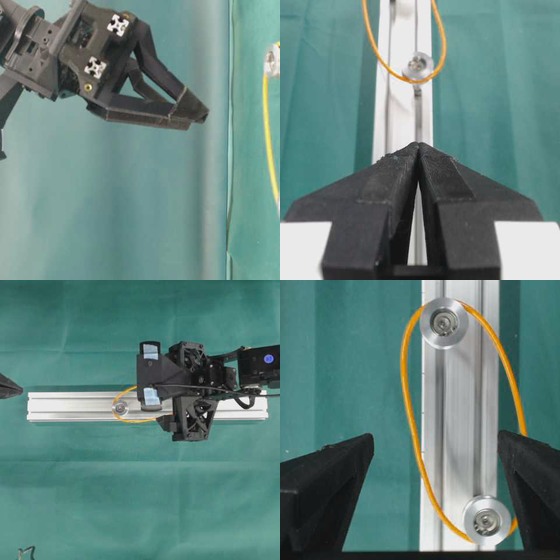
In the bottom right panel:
Input: At what distance from the camera does the surface at x=446, y=475 appear in centimetres? Use a full sentence.
Output: From the lens, the surface at x=446, y=475 is about 29.7 centimeters away.
Input: How far is the surface at x=314, y=351 from where the picture was taken in centimetres? Use a full sentence.
Output: Seen from the camera, the surface at x=314, y=351 lies at a depth of 32.2 centimeters.
Input: what depth is the surface at x=347, y=302 at
Answer in centimetres. Use a full sentence.
Output: The z-distance from the camera to the surface at x=347, y=302 is 32.1 centimeters.
Input: Measure how far the surface at x=485, y=437 and the surface at x=549, y=309 are from each other. Answer in centimetres. Use a full sentence.
Output: The straight-line distance between the surface at x=485, y=437 and the surface at x=549, y=309 is 12.4 centimeters.
Input: Please report the distance between the lens and the surface at x=485, y=437. Answer in centimetres. Use a full sentence.
Output: In this image, the depth of the surface at x=485, y=437 is roughly 30.0 centimeters.
Input: how far is it the surface at x=287, y=454 to the surface at x=314, y=351
Answer in centimetres. Use a full sentence.
Output: The segment joining the surface at x=287, y=454 and the surface at x=314, y=351 has a length of 9.0 centimeters.
Input: How far off is the surface at x=347, y=302 from the surface at x=297, y=381 in centimetres? Use a full sentence.
Output: As the crow flies, the surface at x=297, y=381 to the surface at x=347, y=302 is 7.8 centimeters.
Input: Would the surface at x=549, y=309 be more than 20 centimeters from the camera in this shot? Return a boolean.
Output: true
